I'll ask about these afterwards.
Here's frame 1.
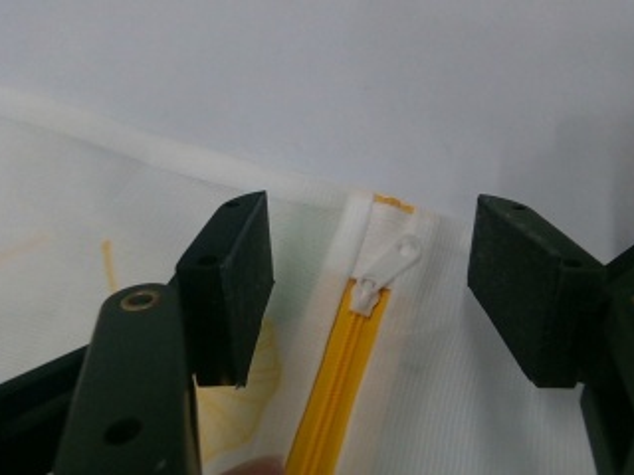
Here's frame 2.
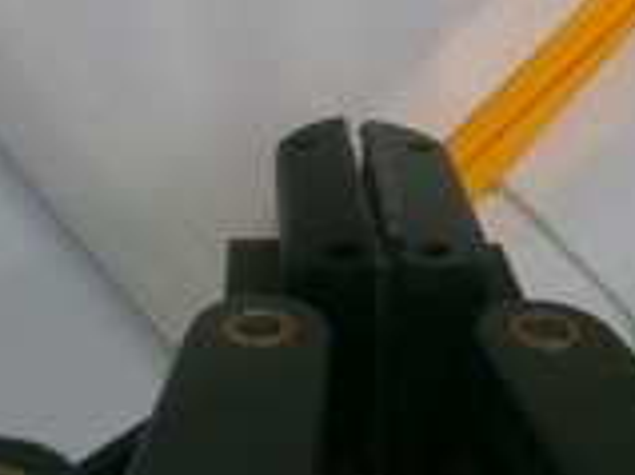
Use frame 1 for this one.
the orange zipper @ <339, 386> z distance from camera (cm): 11
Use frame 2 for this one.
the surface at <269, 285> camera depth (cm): 9
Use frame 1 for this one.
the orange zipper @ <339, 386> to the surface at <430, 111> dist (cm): 10
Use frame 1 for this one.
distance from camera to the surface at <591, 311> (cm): 7
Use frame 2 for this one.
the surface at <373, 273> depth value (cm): 8
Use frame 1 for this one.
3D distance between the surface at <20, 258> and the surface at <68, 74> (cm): 7
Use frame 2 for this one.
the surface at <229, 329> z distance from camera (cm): 7
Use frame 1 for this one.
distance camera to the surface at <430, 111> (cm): 15
